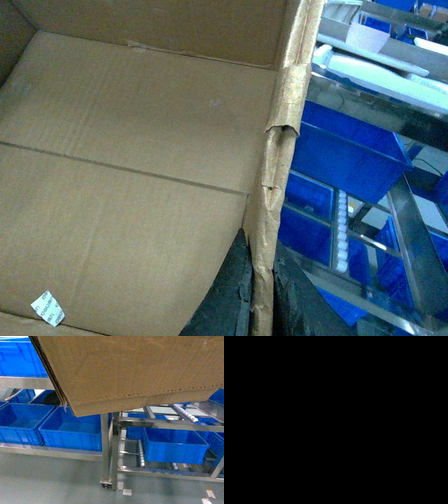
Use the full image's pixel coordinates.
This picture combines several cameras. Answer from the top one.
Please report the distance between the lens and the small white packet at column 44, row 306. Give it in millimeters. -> 243 mm
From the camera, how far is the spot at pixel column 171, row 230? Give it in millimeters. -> 259 mm
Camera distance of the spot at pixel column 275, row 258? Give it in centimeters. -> 8.5 cm
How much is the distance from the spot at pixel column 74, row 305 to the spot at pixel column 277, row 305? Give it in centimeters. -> 23.2 cm
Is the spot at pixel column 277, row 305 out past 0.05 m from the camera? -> yes
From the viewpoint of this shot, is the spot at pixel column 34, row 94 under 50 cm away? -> yes
